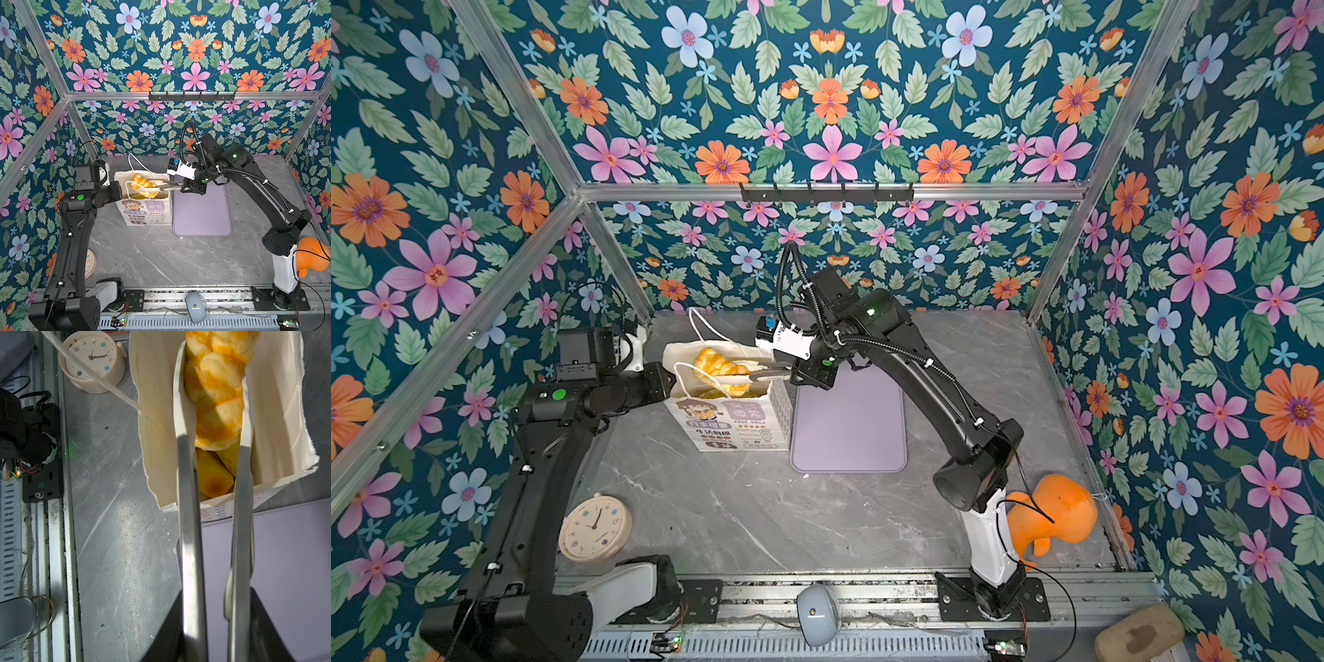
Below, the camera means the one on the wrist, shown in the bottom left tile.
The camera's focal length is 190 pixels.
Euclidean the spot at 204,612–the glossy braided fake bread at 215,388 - 12.1 cm
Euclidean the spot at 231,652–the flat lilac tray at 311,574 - 37.0 cm
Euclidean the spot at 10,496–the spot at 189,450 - 48.9 cm
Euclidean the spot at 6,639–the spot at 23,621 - 2.5 cm
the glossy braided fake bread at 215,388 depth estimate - 11.9 cm
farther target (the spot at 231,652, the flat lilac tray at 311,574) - the flat lilac tray at 311,574
